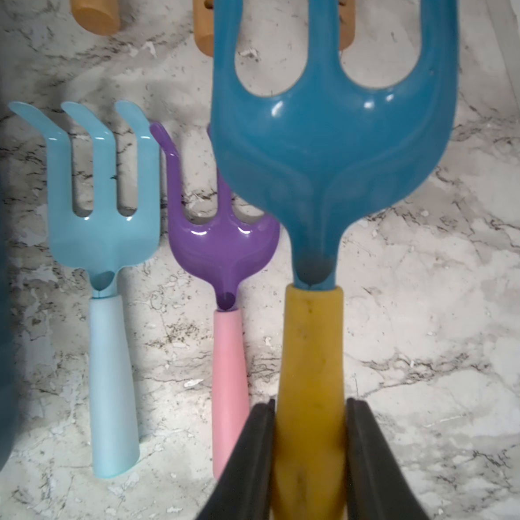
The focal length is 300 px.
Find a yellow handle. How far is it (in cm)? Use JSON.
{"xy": [310, 439], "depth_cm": 7.3}
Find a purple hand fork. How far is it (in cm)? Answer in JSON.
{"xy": [222, 250], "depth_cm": 19.1}
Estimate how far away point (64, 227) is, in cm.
17.8
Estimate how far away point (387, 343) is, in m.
0.22
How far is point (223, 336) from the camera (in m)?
0.19
